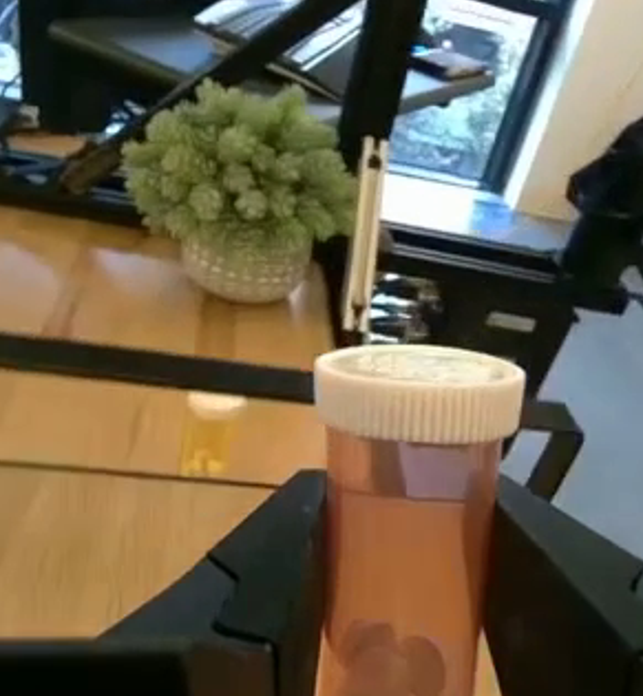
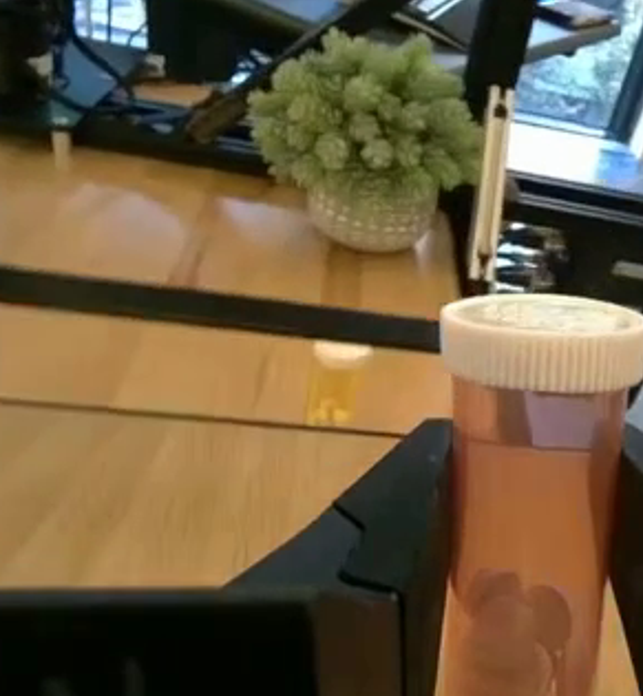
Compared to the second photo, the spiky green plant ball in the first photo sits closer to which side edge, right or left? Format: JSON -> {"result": "left"}
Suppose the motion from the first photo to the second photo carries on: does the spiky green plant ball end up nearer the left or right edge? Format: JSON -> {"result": "right"}
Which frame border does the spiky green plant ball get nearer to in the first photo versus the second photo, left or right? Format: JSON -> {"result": "left"}
